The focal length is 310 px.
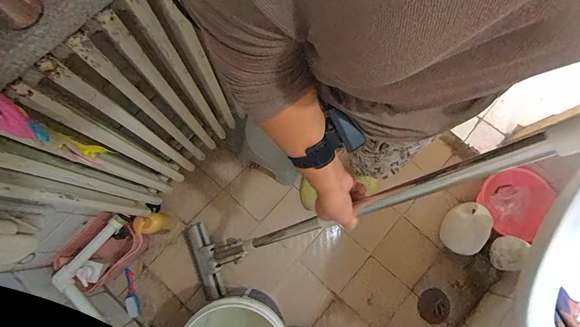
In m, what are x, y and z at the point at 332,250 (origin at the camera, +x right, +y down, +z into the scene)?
(0.169, 0.347, 1.222)

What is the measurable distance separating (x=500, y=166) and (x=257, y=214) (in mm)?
1000

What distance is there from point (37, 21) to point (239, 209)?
0.936m

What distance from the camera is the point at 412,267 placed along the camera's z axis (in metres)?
1.210

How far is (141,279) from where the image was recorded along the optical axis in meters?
1.158

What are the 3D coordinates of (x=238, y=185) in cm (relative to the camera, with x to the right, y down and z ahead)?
(-20.7, 8.8, 124.5)

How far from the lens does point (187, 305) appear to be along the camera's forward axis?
1.150 meters

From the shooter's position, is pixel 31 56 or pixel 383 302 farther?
pixel 383 302

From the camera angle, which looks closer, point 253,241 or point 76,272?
point 253,241

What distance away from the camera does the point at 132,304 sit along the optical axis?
1.112 metres

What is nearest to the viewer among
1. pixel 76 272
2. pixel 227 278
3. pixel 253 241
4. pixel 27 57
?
pixel 27 57

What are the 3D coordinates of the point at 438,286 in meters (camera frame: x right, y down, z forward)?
(0.572, 0.472, 1.185)

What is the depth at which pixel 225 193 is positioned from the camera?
123.7 centimetres

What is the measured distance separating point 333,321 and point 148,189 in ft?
2.652

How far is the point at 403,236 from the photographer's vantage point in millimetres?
1227

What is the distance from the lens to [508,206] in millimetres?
1123

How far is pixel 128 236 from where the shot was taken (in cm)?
111.4

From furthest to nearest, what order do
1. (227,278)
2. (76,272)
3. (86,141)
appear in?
(227,278) > (76,272) > (86,141)

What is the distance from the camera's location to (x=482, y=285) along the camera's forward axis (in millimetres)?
1151

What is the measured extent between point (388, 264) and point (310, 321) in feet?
1.213

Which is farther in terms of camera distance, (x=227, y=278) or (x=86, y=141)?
(x=227, y=278)

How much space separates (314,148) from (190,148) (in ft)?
2.196

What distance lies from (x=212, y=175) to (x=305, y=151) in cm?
88.9
